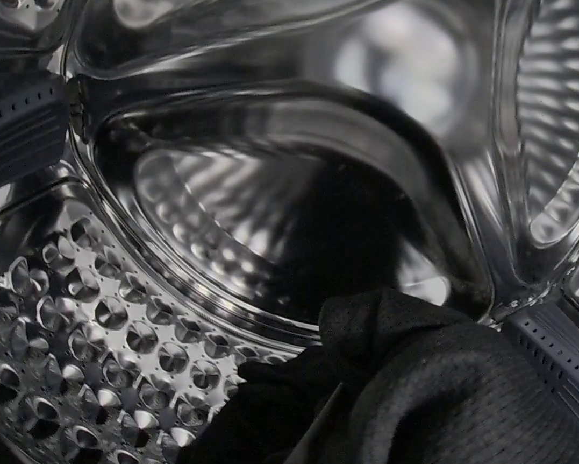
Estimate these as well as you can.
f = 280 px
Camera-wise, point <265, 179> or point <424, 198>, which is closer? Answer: point <424, 198>
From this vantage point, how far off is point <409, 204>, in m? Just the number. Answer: 0.177
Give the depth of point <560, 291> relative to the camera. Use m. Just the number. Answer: 0.173
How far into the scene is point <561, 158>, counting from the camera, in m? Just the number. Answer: 0.152
